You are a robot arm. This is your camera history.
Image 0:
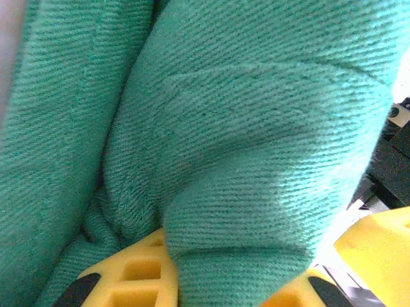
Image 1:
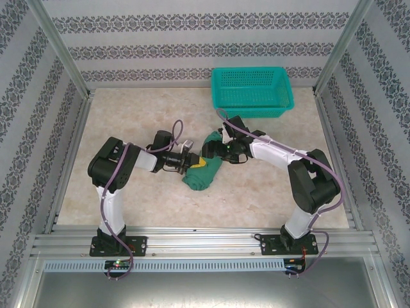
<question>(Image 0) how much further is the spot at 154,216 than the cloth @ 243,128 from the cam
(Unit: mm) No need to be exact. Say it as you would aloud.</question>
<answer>Twenty-four millimetres.</answer>
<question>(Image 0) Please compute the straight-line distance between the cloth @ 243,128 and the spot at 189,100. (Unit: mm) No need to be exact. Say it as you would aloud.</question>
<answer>Fifteen millimetres.</answer>
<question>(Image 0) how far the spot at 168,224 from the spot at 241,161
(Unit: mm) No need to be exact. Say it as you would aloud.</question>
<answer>Twenty-six millimetres.</answer>
